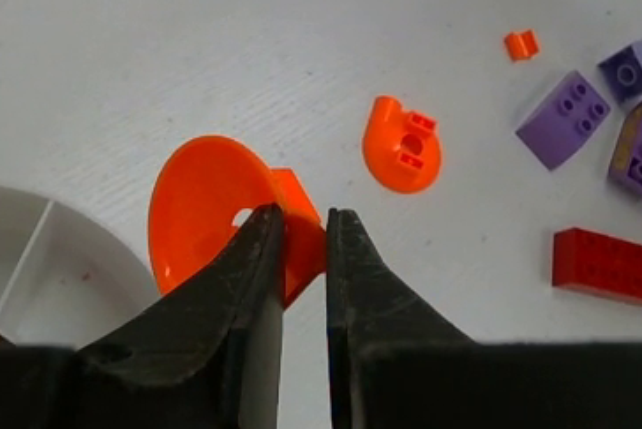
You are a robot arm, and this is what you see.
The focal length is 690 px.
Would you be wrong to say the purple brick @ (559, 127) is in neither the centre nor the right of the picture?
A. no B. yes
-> B
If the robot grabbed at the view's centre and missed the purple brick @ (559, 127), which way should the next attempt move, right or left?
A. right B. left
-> A
